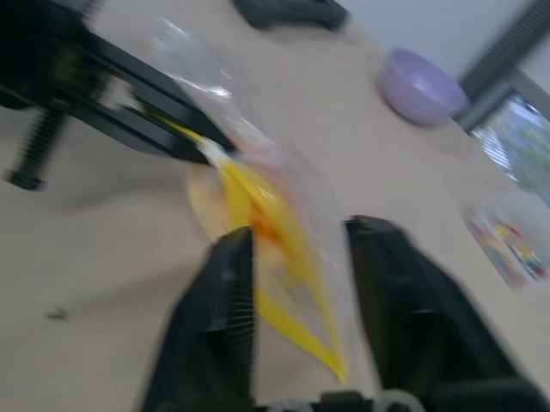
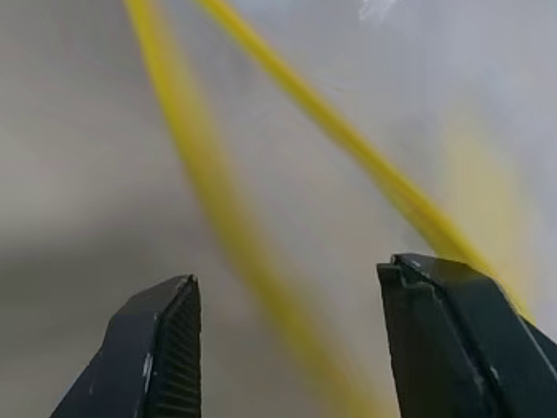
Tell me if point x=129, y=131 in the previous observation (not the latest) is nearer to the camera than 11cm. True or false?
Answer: false
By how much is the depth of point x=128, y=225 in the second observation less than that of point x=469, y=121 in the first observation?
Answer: 58.2cm
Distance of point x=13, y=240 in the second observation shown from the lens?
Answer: ~10.4cm
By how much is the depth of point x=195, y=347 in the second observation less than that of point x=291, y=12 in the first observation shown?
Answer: 30.7cm
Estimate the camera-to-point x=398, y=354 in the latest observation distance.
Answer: ~8.6cm
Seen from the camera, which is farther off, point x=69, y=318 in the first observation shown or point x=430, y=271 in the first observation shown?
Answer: point x=69, y=318 in the first observation shown
